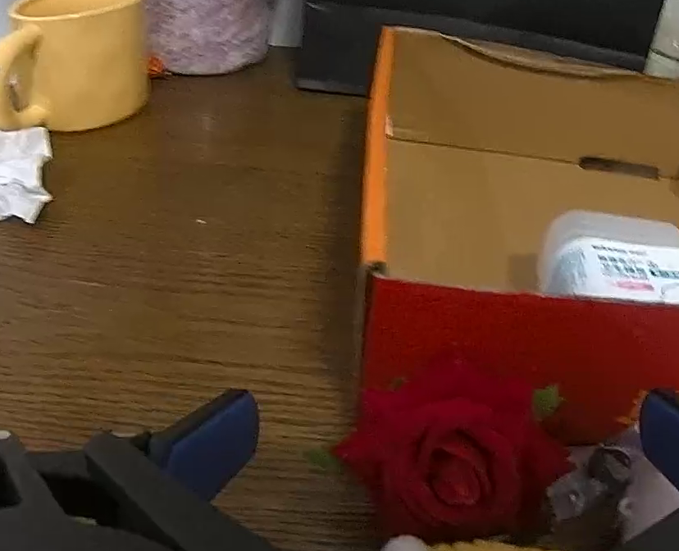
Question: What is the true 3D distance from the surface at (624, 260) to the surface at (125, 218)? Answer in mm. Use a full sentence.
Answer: The straight-line distance between the surface at (624, 260) and the surface at (125, 218) is 230 millimeters.

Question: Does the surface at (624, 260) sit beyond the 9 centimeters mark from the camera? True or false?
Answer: True.

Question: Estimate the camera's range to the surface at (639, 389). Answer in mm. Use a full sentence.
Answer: The surface at (639, 389) lies at roughly 175 millimeters from the camera.

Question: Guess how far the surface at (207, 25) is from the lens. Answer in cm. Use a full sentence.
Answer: The range from the camera to the surface at (207, 25) is 41.9 centimeters.

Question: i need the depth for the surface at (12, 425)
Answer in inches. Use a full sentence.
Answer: The camera is separated from the surface at (12, 425) by 7.6 inches.

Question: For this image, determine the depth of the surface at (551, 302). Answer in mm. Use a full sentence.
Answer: Along the camera's viewing axis, the surface at (551, 302) is 153 millimeters out.

